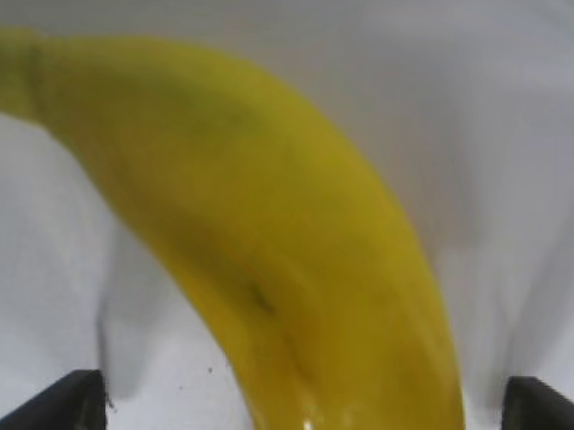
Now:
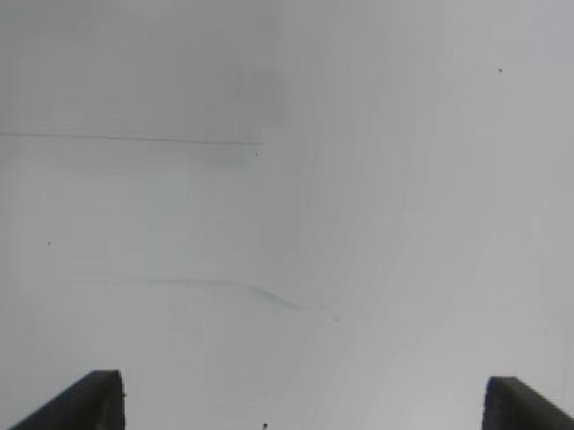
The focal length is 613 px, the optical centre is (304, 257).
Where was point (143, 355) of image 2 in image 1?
out of view
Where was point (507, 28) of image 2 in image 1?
out of view
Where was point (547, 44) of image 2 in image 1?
out of view
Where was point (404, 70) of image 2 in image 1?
out of view
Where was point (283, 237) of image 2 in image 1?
out of view
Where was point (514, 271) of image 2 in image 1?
out of view
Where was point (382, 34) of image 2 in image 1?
out of view
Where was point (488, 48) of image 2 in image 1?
out of view
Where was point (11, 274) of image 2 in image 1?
out of view
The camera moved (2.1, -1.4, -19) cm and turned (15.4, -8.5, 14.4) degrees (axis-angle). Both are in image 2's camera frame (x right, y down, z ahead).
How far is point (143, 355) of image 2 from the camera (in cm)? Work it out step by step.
In image 1: out of view, so can't triangulate
Estimated depth ≈ 31.4 cm
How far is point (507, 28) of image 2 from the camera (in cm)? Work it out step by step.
In image 1: out of view, so can't triangulate
Estimated depth ≈ 29.4 cm
